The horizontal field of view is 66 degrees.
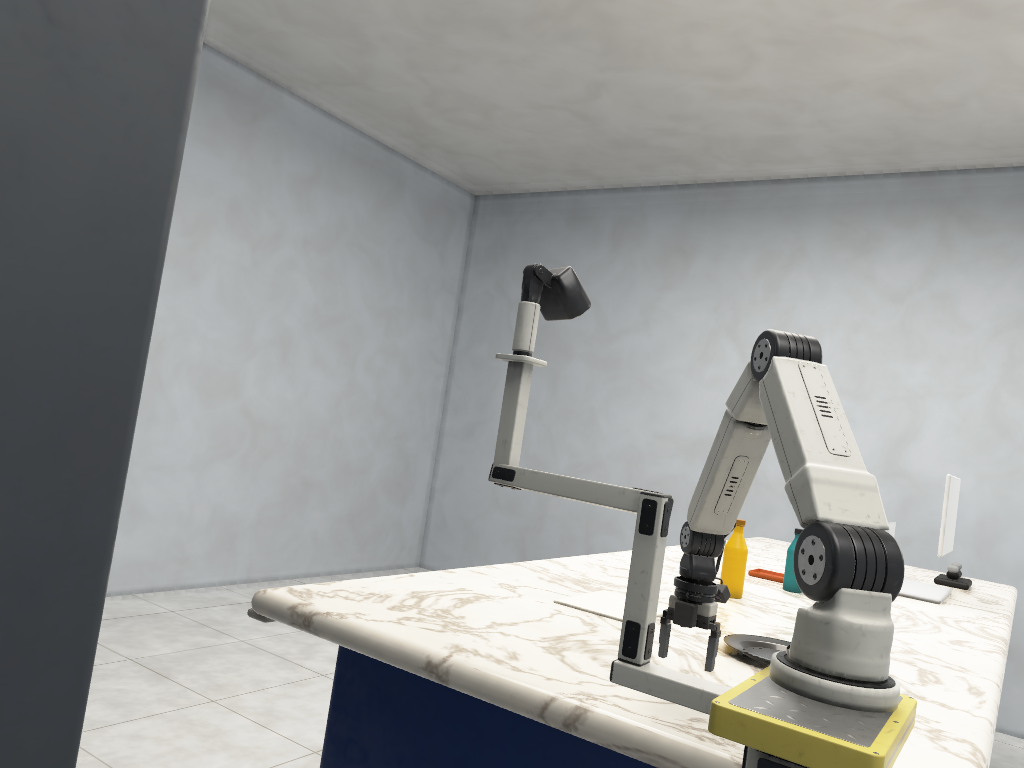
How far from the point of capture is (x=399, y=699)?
4.790ft

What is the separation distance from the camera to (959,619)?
246.9 centimetres

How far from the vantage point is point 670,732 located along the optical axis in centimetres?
108.3

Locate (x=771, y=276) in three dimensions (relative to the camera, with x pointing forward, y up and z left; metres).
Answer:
(5.431, 0.736, -1.776)

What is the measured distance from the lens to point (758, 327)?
17.828 ft

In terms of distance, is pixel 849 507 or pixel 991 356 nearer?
pixel 849 507

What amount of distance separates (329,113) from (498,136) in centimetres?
118.5

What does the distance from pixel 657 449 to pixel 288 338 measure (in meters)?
2.70

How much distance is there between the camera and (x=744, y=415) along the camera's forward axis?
1.15 meters

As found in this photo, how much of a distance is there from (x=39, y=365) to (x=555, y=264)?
5698 mm

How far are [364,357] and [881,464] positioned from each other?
3637 millimetres

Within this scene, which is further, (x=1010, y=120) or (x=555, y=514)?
(x=555, y=514)

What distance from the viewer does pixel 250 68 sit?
4.94 meters

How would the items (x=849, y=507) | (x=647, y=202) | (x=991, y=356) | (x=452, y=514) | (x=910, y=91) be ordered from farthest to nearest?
(x=452, y=514), (x=647, y=202), (x=991, y=356), (x=910, y=91), (x=849, y=507)

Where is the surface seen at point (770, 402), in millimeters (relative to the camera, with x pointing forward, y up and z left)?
(1052, -25, -343)

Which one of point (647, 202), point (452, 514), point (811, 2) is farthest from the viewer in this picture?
point (452, 514)

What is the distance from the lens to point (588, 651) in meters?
1.44

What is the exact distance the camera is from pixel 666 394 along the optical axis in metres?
5.74

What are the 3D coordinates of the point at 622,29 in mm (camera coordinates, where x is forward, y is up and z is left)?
(3832, 1712, -534)

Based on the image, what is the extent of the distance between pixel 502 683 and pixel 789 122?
4.22 metres

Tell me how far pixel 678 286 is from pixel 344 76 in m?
2.70

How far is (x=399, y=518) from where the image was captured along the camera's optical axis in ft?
21.30
